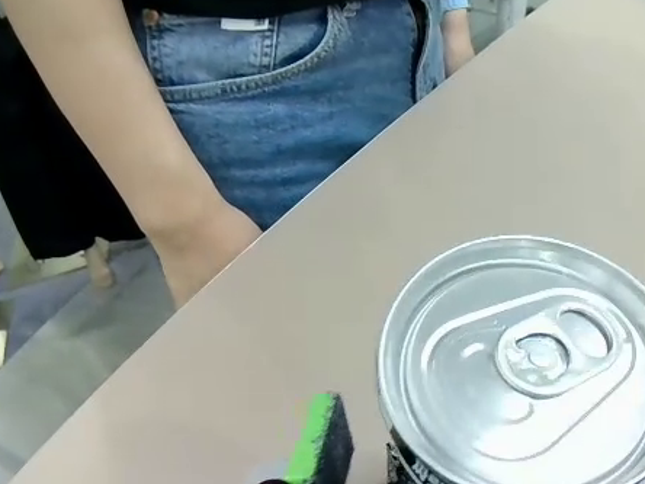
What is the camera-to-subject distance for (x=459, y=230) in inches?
11.41

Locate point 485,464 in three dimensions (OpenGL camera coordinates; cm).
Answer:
(2.4, -3.4, -7.2)

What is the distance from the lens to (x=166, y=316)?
1.395 meters

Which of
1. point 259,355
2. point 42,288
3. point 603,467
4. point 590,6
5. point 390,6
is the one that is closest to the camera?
point 603,467

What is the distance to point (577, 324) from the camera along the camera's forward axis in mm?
88

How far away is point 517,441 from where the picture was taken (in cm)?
7.4

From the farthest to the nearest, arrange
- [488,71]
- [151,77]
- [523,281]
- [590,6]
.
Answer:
[590,6] > [488,71] > [151,77] > [523,281]

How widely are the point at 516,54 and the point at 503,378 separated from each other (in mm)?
467

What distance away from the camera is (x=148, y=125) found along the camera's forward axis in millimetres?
328

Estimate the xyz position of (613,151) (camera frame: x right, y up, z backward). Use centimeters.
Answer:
(21.4, 6.9, -34.4)

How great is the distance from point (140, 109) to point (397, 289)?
0.201 metres

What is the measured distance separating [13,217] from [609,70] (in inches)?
56.57

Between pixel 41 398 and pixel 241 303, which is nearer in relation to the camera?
pixel 241 303

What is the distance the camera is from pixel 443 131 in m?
0.368

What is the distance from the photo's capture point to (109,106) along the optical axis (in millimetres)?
312

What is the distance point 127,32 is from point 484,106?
27.0cm

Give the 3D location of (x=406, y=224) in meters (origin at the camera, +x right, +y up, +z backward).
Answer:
(0.047, 0.010, -0.297)

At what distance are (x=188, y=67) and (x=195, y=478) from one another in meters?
0.271

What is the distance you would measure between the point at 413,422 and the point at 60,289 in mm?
1673

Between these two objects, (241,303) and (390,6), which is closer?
(241,303)

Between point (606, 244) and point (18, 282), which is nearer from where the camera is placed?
point (606, 244)

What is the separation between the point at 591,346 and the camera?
8.5 cm

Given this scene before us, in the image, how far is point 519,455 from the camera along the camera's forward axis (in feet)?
0.238
